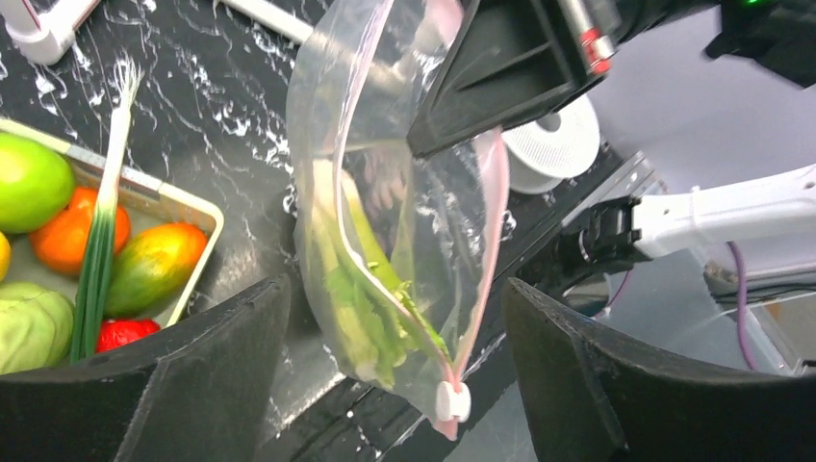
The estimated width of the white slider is 15 mm.
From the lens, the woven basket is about 383 mm away.
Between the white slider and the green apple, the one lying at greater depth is the green apple.
